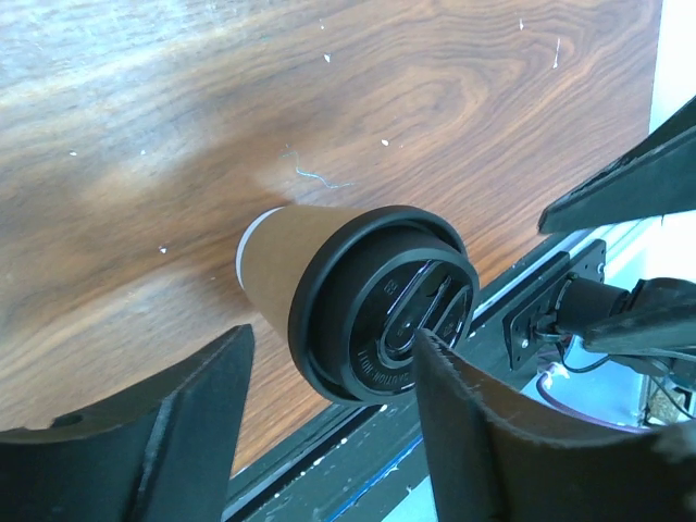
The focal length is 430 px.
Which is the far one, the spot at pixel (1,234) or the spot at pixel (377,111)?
That's the spot at pixel (377,111).
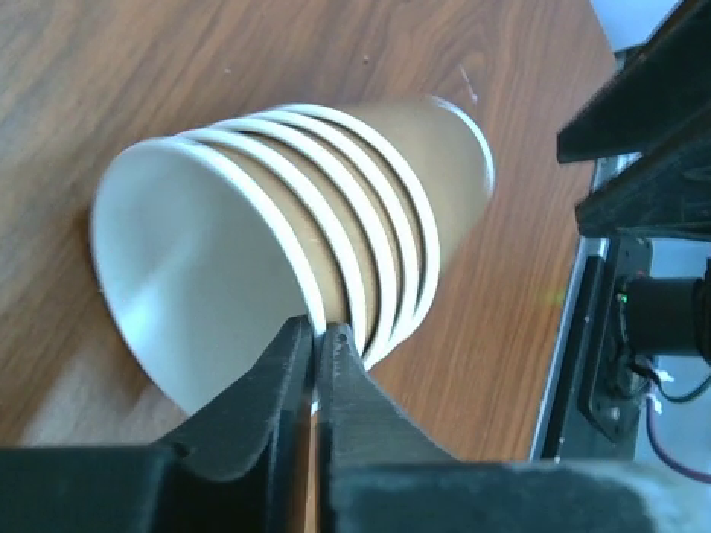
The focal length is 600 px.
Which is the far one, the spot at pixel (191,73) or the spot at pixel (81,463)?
That's the spot at pixel (191,73).
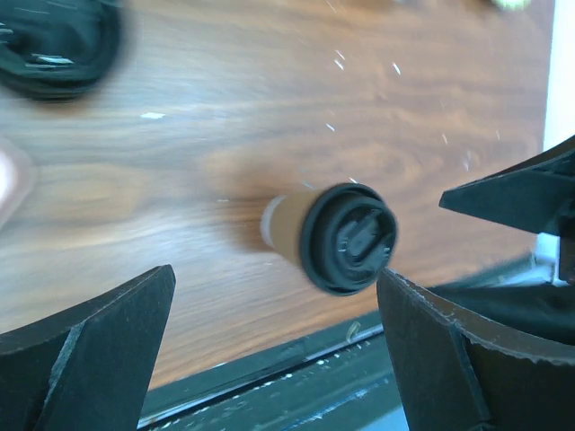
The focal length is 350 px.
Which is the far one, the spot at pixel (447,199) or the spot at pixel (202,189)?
That's the spot at pixel (202,189).
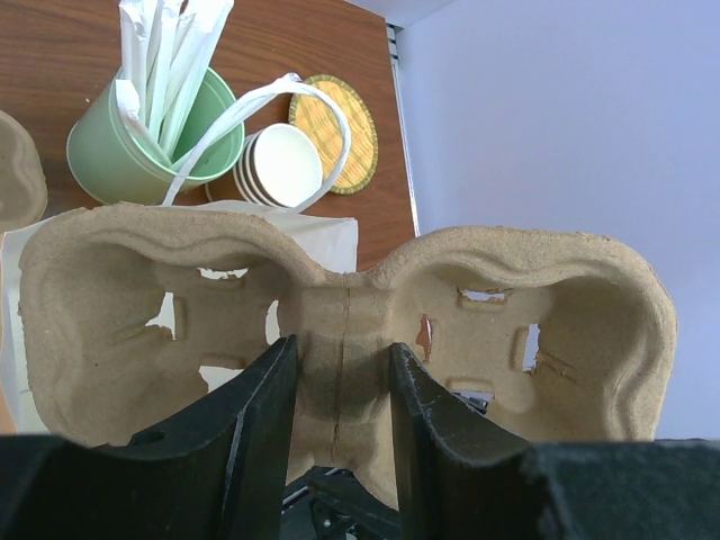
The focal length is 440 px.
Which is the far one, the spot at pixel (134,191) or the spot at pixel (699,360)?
That's the spot at pixel (699,360).
